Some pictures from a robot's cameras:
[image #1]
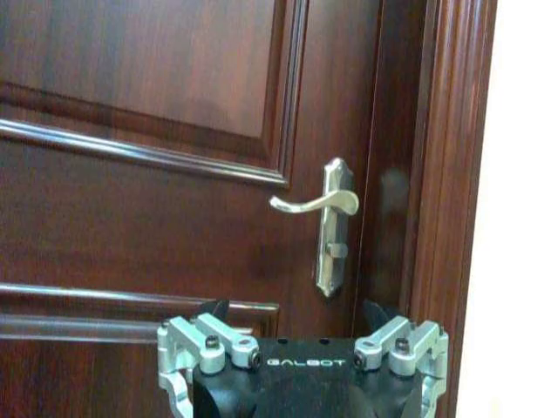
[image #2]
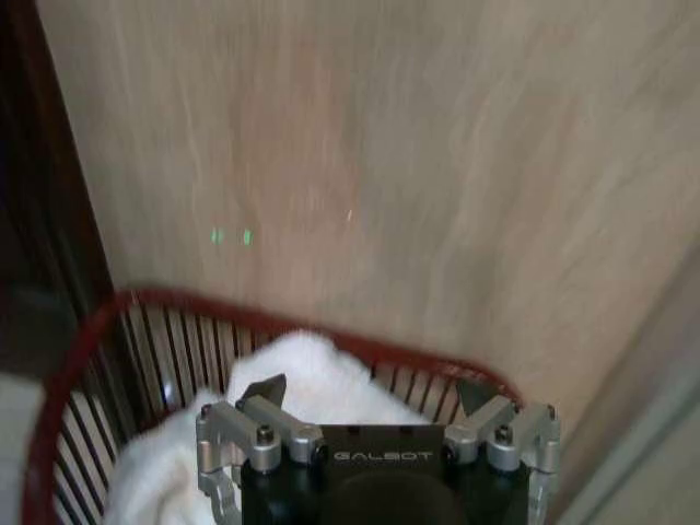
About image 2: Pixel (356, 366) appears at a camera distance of 35.5cm.
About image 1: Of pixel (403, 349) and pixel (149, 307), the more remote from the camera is pixel (149, 307).
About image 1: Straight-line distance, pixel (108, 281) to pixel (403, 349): 35.5cm.
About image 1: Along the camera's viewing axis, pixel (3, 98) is 32.0cm out.
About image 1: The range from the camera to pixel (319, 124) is 41.0cm.
